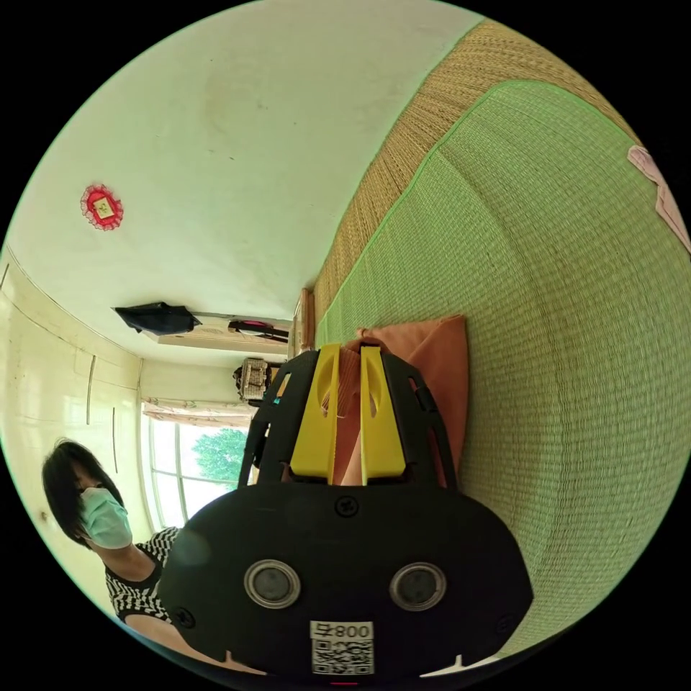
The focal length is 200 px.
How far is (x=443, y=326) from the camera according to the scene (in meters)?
0.197

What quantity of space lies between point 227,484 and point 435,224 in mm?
4179

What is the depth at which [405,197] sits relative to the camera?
29.8 cm

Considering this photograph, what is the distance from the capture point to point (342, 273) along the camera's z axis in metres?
0.616

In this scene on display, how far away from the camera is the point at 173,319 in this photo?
42.64 inches

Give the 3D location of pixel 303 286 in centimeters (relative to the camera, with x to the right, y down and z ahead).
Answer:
(-24.9, -34.5, 104.7)

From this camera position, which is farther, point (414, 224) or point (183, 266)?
point (183, 266)

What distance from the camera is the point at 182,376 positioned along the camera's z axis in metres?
2.646

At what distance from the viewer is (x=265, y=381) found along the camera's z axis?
8.127ft

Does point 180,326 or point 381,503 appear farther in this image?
point 180,326

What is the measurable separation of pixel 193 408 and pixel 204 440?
0.671 m

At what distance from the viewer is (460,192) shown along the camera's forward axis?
0.592 ft

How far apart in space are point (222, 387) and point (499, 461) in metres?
3.539

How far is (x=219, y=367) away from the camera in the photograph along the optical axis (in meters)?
2.924

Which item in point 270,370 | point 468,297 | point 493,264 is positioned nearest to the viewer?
point 493,264

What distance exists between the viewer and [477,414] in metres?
0.169

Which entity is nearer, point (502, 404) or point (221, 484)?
point (502, 404)

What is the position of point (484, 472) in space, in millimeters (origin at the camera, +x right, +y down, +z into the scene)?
(131, 119, 147)

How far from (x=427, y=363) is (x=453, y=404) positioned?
0.050m

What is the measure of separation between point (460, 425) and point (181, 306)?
1648 millimetres

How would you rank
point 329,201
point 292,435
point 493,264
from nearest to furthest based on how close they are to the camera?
1. point 292,435
2. point 493,264
3. point 329,201

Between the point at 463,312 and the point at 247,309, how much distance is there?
4.487 feet

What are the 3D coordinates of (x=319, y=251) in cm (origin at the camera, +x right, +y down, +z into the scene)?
(-12.5, -42.0, 80.0)
